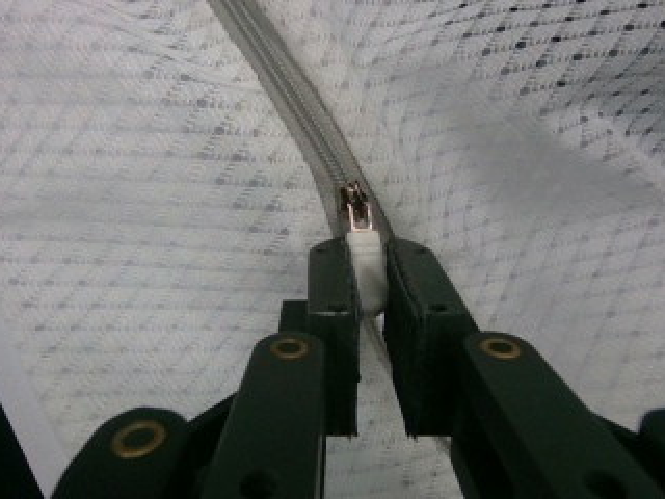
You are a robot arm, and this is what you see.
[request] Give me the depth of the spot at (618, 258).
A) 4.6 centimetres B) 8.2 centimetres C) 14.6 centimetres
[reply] C
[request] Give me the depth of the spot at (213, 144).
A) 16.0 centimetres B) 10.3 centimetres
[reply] B
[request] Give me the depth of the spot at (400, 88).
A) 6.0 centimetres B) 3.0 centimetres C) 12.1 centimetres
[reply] C
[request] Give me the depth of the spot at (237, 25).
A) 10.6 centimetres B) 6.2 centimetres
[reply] A
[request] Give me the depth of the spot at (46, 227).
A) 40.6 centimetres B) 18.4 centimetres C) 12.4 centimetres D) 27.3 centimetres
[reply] C
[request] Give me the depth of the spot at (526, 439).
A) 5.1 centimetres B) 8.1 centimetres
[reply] A
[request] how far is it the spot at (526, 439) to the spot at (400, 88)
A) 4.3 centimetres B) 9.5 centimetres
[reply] B
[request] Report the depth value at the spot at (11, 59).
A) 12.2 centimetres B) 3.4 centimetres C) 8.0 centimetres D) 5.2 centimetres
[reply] A
